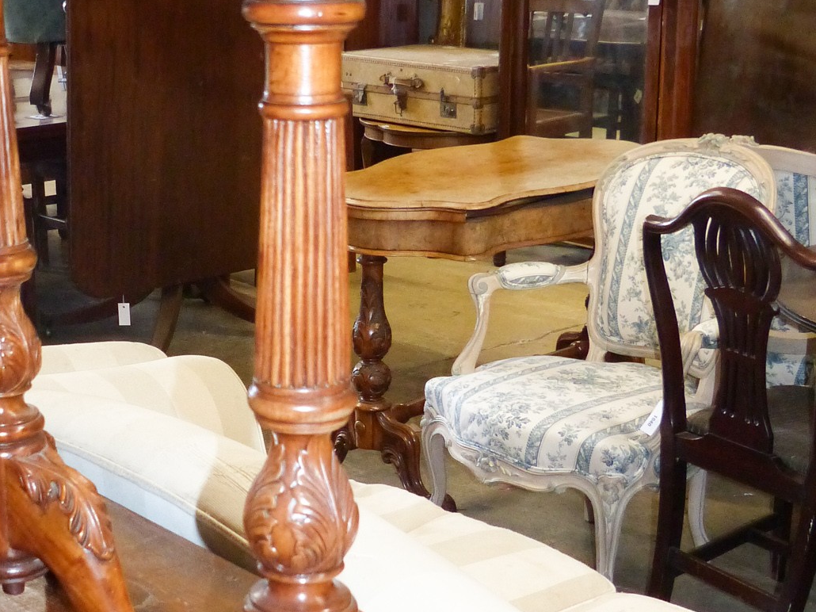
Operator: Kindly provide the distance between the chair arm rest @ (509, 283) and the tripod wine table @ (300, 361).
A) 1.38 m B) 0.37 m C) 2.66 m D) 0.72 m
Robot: C
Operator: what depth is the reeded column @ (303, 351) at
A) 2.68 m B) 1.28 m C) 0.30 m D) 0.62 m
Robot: B
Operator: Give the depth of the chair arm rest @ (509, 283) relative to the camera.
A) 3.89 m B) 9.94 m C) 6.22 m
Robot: A
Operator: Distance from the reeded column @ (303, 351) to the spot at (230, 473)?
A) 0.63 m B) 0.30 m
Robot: A
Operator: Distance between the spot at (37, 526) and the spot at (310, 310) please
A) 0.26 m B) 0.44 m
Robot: B
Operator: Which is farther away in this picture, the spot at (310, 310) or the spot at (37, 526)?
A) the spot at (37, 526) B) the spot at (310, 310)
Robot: A
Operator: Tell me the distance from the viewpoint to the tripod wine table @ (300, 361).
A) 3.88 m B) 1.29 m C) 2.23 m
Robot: B
